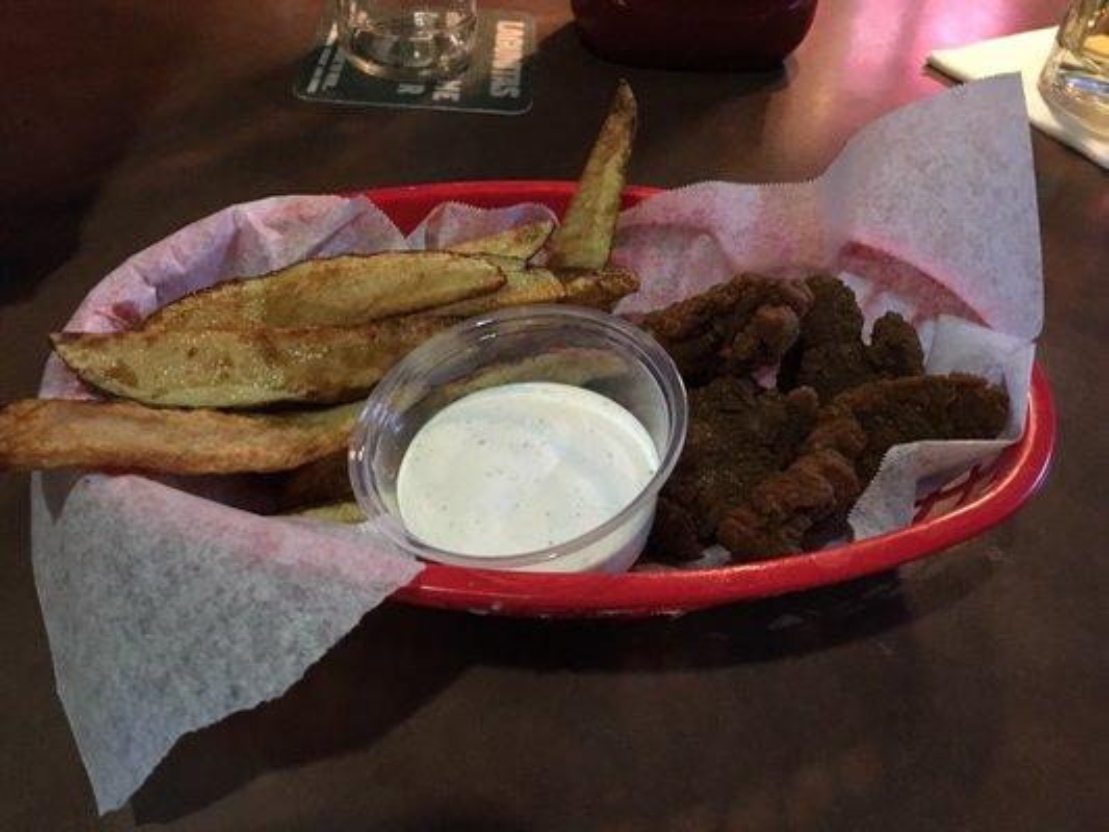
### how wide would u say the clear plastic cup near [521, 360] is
Just about 82 millimetres.

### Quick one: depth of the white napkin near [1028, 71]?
The white napkin near [1028, 71] sits about 622 millimetres away.

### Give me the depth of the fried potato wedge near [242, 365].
381 millimetres.

